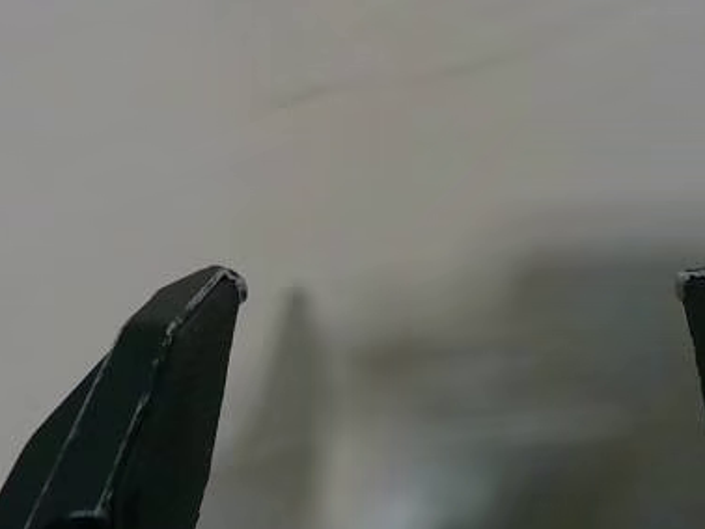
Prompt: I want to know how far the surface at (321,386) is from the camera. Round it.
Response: 6 in

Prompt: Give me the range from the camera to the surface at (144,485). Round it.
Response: 3 in

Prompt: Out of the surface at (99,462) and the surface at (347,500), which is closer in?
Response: The surface at (99,462)

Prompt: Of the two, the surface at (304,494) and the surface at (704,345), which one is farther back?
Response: The surface at (304,494)

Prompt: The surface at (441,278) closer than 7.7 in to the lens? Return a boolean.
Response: True

